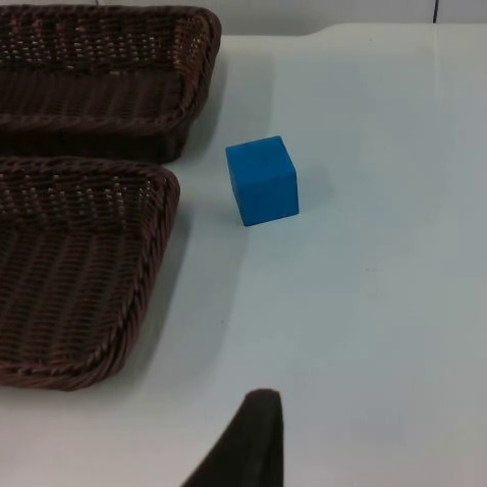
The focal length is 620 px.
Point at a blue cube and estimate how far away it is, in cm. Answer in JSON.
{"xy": [261, 180], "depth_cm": 49.1}
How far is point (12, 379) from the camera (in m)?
0.375
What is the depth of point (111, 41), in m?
0.637
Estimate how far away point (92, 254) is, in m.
0.495
